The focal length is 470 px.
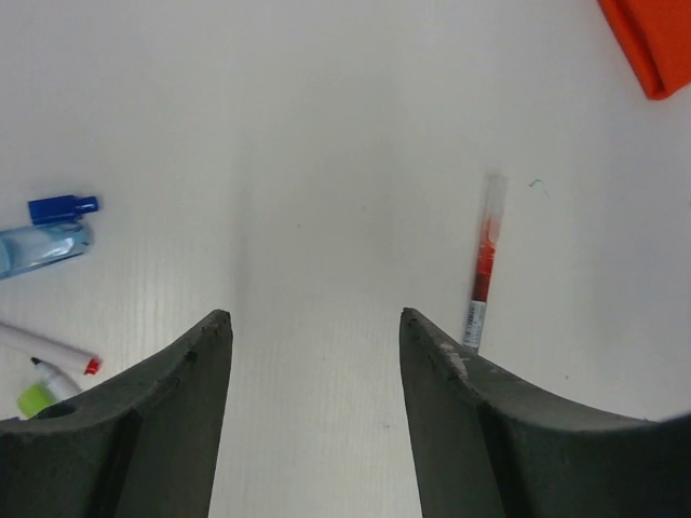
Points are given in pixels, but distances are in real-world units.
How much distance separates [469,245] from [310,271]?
0.108 metres

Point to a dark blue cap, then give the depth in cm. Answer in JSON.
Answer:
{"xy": [63, 208], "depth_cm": 24.2}

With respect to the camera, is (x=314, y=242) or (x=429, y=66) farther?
(x=429, y=66)

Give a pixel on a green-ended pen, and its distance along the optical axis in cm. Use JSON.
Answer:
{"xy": [42, 392], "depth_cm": 24.2}

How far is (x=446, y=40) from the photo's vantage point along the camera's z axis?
12.23 inches

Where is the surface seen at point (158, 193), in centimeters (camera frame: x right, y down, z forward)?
(-10.8, -3.8, 26.3)

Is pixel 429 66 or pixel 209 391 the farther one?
pixel 429 66

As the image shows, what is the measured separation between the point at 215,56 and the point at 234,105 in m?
0.031

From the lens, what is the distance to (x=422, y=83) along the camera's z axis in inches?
12.03

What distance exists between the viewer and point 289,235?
282 millimetres

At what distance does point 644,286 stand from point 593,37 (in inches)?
7.20

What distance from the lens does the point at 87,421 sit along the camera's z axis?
0.065 m

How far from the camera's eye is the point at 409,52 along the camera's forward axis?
0.996ft

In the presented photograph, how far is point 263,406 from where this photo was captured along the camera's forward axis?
0.906ft

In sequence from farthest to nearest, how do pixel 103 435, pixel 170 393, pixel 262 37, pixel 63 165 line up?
1. pixel 262 37
2. pixel 63 165
3. pixel 170 393
4. pixel 103 435

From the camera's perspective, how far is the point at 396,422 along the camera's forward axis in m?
0.297

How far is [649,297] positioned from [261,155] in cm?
29.4

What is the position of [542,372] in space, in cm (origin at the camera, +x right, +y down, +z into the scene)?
(13.4, 7.8, 32.5)

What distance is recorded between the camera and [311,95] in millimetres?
287
